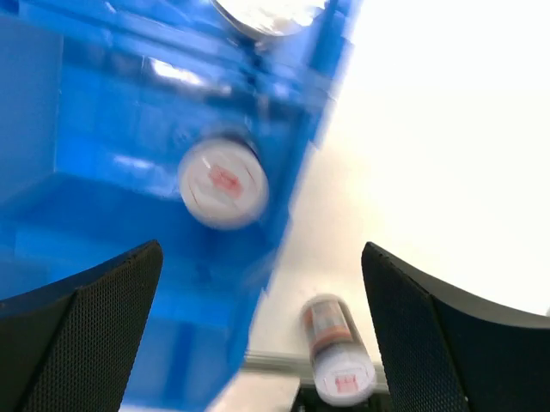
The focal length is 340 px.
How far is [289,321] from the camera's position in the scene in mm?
424

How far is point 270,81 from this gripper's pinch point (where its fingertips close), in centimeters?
11.5

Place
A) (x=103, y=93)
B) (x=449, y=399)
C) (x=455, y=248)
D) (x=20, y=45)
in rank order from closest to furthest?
(x=449, y=399), (x=20, y=45), (x=103, y=93), (x=455, y=248)

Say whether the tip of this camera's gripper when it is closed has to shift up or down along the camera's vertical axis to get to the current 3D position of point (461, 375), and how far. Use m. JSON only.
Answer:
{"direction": "down", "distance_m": 0.018}

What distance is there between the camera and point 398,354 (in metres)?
0.11

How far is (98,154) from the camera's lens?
1.057ft

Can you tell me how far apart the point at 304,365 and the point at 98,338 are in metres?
0.41

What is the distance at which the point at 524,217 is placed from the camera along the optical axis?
39.8cm

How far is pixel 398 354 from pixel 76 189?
0.30m

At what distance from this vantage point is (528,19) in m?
0.31

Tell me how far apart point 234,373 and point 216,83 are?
0.962 feet

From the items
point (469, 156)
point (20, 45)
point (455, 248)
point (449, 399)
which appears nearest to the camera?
point (449, 399)

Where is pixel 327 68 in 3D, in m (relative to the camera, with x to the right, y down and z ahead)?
(0.041, -0.111, 0.260)

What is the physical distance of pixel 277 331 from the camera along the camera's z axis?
42.8 centimetres

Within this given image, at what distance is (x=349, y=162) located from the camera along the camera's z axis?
35.1 centimetres

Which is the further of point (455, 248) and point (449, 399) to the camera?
point (455, 248)

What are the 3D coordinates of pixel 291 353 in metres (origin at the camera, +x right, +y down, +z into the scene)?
(0.022, 0.189, 0.446)

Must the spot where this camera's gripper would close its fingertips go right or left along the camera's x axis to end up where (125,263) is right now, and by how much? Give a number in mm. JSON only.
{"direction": "left", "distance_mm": 45}

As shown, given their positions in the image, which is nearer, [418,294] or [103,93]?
[418,294]

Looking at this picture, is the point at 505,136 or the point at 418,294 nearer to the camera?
the point at 418,294

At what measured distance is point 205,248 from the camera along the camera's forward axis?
269 millimetres

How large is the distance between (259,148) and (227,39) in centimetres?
10.1

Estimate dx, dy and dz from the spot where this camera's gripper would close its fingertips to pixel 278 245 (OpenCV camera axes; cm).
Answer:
(0.9, 1.6, 16.5)

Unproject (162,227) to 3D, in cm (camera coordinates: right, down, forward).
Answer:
(-9.4, 1.3, 28.1)

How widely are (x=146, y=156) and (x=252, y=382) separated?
0.32 meters

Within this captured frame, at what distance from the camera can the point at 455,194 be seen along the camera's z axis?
0.38m

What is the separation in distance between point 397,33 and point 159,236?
278 millimetres
